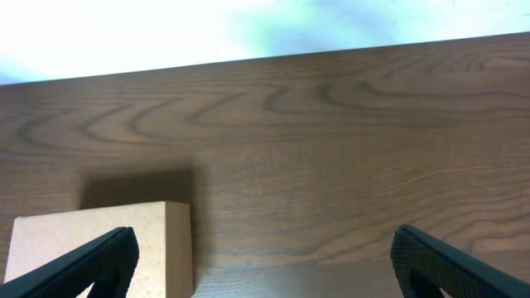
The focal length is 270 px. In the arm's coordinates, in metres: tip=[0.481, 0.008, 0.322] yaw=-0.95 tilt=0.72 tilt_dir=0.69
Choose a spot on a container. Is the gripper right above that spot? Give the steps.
Container: at (147, 240)
Spot straight below the gripper: (277, 232)
Error right in the image ≈ -0.153 m
Error up in the image ≈ -0.008 m
Image right, in the arm's axes = (cos(yaw), sin(yaw)) = (cos(-0.95), sin(-0.95)) = (0.582, -0.813)
Image up, in the arm's axes = (-sin(yaw), cos(yaw)) = (0.813, 0.582)
Move = error right × image right + error up × image up = -0.153 × (0.582, -0.813) + (-0.008) × (0.813, 0.582) = (-0.096, 0.120) m
Target = tip + move = (0.481, 0.008) + (-0.096, 0.120) = (0.385, 0.128) m
Length of the move = √((-0.096)² + 0.120²) = 0.154 m
Lined up (within 0.02 m)? 0.154 ≥ 0.02, so no
